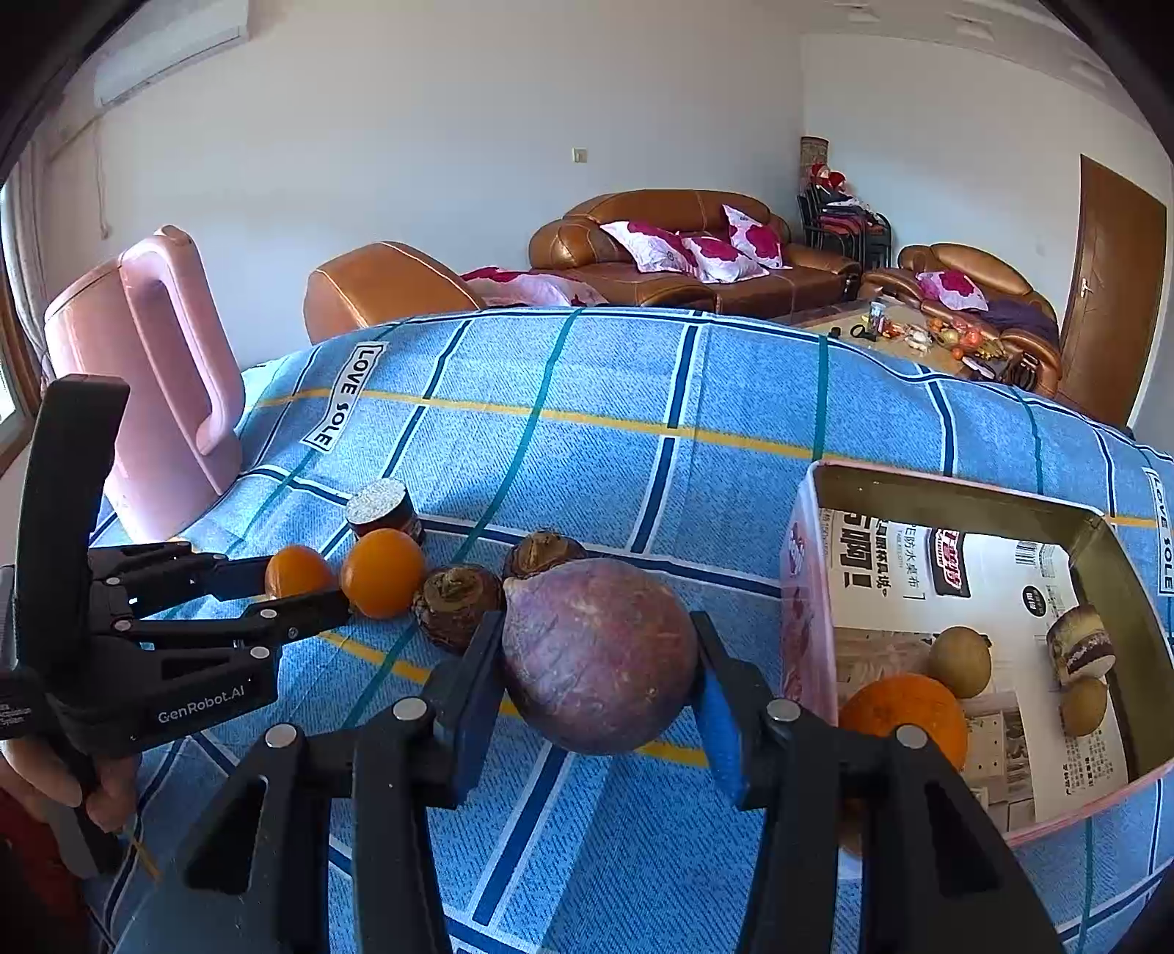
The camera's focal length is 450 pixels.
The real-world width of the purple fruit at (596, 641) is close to 1.7 inches.
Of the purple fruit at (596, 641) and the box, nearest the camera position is the purple fruit.
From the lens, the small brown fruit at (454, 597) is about 6.2 inches away.
